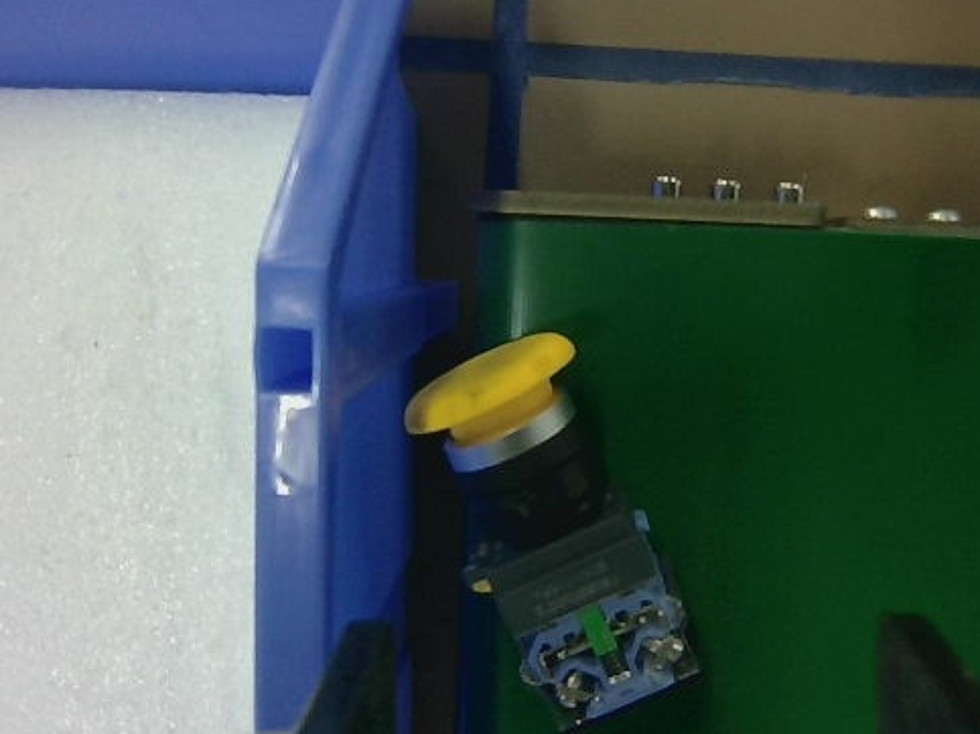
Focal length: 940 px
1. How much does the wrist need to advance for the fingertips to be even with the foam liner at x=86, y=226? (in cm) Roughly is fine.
~11 cm
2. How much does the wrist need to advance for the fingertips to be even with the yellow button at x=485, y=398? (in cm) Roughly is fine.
~5 cm
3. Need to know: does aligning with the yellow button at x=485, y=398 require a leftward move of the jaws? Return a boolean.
true
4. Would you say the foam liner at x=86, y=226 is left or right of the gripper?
left
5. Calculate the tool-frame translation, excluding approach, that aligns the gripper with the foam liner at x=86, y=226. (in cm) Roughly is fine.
14 cm to the left and 7 cm up
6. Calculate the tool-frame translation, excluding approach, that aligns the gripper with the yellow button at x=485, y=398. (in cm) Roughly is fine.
3 cm to the left and 3 cm up
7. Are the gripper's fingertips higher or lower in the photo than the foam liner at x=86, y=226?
lower
